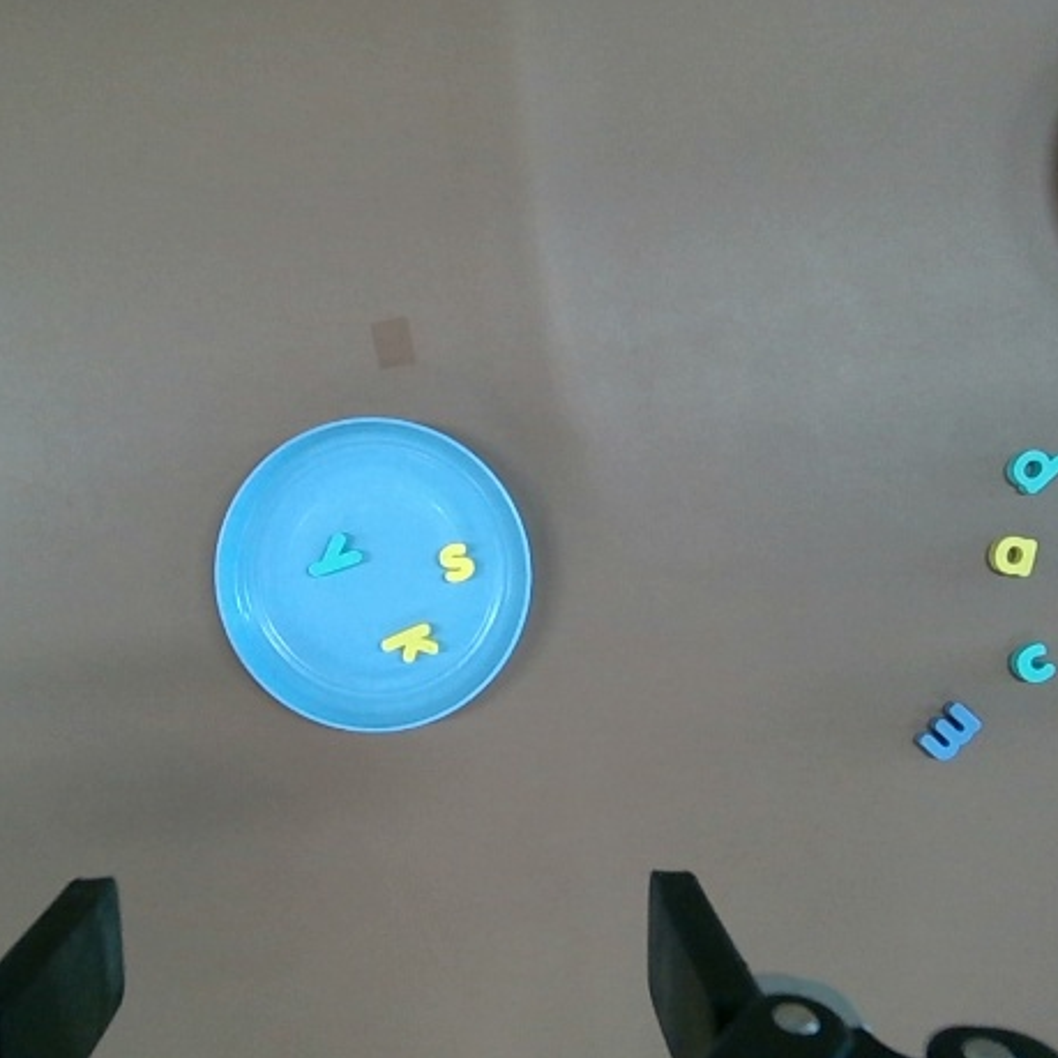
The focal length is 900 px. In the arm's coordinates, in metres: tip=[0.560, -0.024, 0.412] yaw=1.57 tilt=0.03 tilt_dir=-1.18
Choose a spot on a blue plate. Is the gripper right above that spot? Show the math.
Blue plate: at (374, 549)
Spot straight below the gripper: (450, 585)
Offset right in the image ≈ -0.048 m
Offset up in the image ≈ 0.024 m
Image right, in the arm's axes = (cos(yaw), sin(yaw)) = (cos(1.57), sin(1.57)) = (0.001, 1.000)
Image up, in the arm's axes = (-sin(yaw), cos(yaw)) = (-1.000, 0.001)
Move = offset right * image right + offset up * image up = -0.048 * (0.001, 1.000) + 0.024 * (-1.000, 0.001) = (-0.024, -0.048) m
Target = tip + move = (0.560, -0.024) + (-0.024, -0.048) = (0.536, -0.072) m
Length of the move = sqrt((-0.024)^2 + (-0.048)^2) = 0.054 m
Lined up (within 0.02 m)? 0.054 >= 0.02, so no
